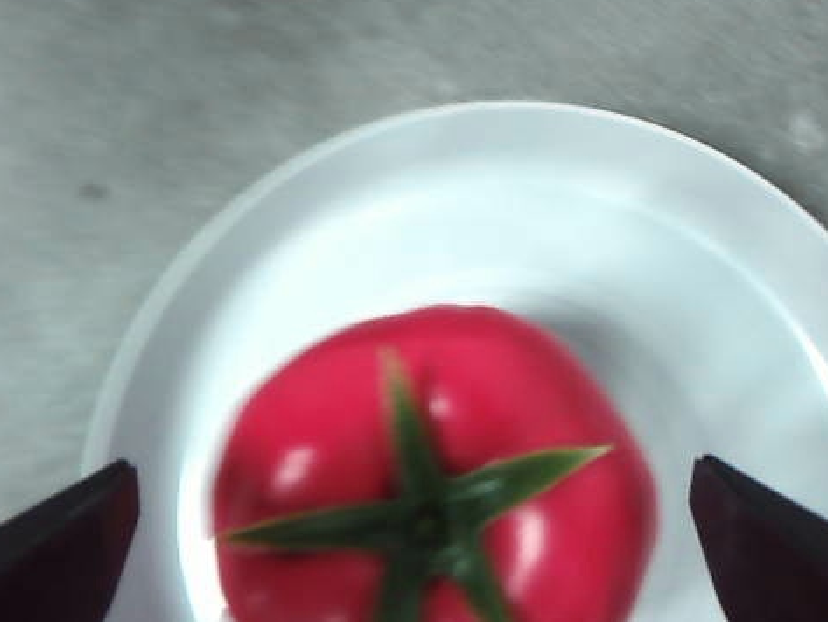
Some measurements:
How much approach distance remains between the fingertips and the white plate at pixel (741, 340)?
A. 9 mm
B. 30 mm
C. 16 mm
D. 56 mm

D.

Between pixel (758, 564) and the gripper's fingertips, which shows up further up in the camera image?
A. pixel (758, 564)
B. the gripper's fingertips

B.

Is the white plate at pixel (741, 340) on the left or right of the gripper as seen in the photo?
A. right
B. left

A.

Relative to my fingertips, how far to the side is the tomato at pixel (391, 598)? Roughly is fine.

Left: 5 mm

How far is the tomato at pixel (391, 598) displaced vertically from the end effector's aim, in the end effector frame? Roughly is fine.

Down: 13 mm

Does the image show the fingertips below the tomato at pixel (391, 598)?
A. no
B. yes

A.

